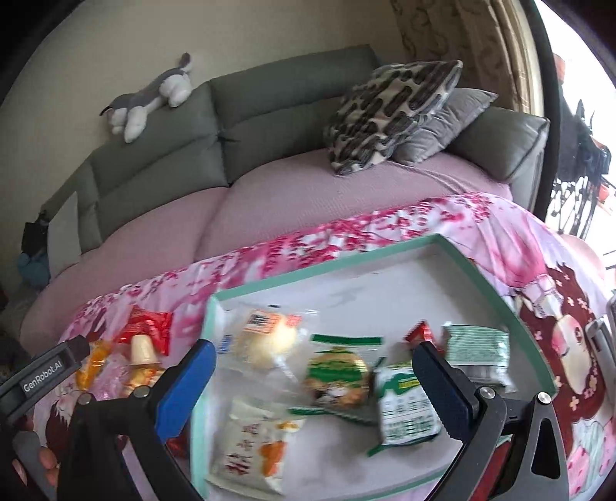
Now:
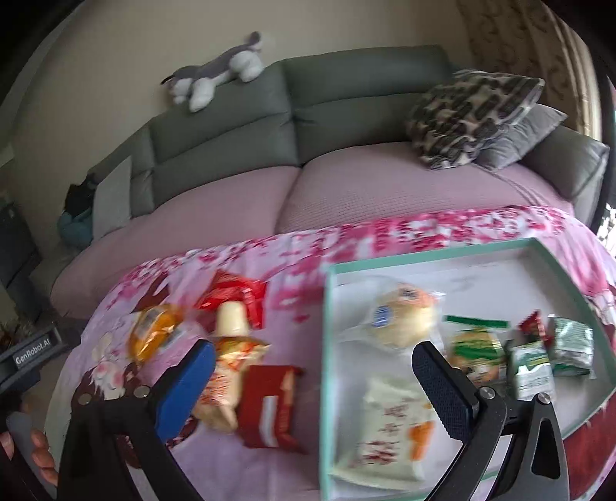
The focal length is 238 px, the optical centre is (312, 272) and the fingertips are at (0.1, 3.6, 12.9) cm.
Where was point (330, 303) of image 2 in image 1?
[208, 331]
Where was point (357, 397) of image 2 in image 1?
[226, 414]
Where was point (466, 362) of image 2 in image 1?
[319, 385]
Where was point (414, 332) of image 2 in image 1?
[257, 358]
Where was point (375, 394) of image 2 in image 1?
[236, 412]
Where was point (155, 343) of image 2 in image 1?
[93, 375]
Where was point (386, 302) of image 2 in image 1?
[233, 330]
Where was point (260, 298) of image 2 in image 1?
[166, 329]
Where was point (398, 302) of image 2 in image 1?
[244, 329]
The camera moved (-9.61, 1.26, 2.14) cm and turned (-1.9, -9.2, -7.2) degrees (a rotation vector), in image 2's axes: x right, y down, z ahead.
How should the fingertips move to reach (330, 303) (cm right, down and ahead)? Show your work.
Same point in image 1: (208, 331)
Lens distortion: too large to triangulate
Estimated depth ~ 22.8 cm
Right of the camera ~ 1.8 cm
Down from the camera ~ 3.1 cm
Offset = (right, down, depth) - fingertips = (1.8, 3.1, 22.8) - (0.1, 3.6, 12.9) = (1.7, -0.5, 9.9) cm
Would closing now pinch that exact spot? no
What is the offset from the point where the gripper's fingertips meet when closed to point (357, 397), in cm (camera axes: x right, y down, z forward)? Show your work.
Same point in image 1: (226, 414)
Lens distortion: too large to triangulate
Estimated depth ~ 17.2 cm
Right of the camera ~ 3.7 cm
Down from the camera ~ 10.2 cm
Offset = (right, down, depth) - fingertips = (3.7, 10.2, 17.2) - (0.1, 3.6, 12.9) = (3.6, 6.6, 4.3) cm
Would closing now pinch that exact spot? no
